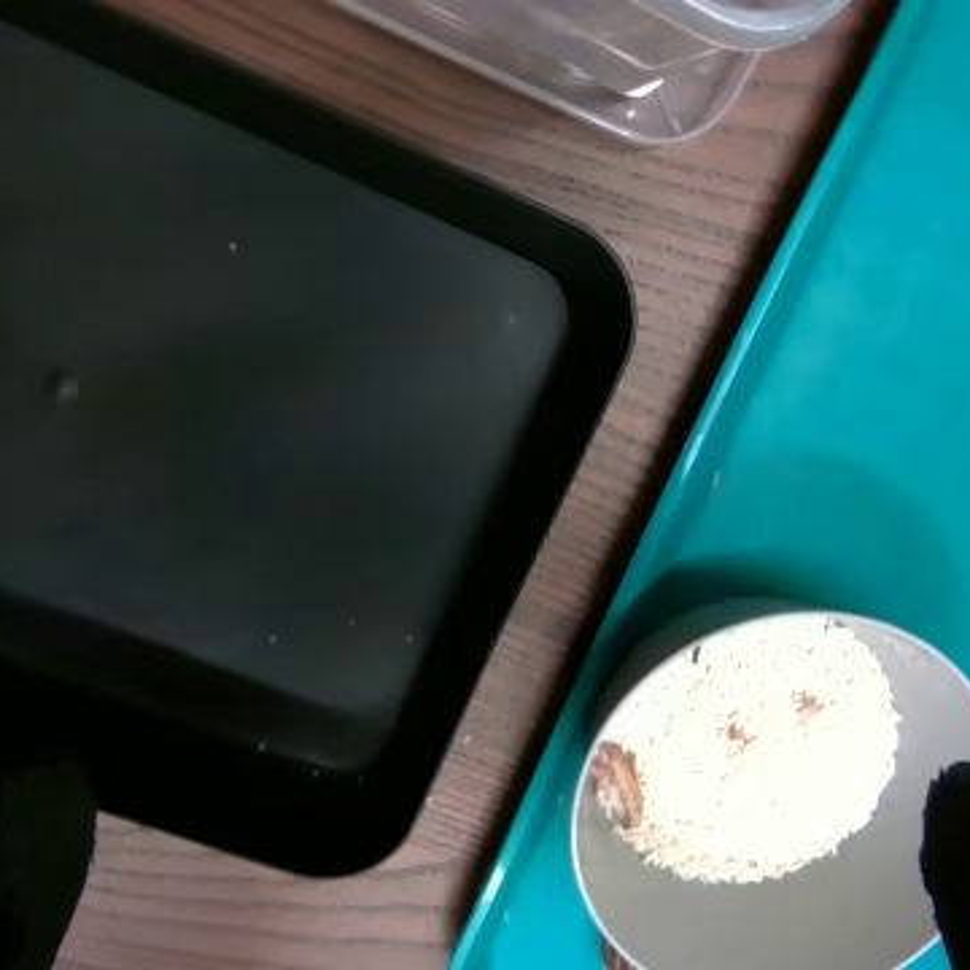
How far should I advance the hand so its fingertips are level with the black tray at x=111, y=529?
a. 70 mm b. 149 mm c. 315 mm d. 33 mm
b. 149 mm

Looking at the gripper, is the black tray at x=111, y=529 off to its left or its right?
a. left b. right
a. left

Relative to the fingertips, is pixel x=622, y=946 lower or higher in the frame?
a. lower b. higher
a. lower

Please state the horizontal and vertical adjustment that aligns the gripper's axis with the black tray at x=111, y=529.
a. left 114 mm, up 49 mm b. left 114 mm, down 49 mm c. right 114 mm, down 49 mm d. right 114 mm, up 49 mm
b. left 114 mm, down 49 mm

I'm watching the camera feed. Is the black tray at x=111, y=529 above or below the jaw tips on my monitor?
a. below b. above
b. above

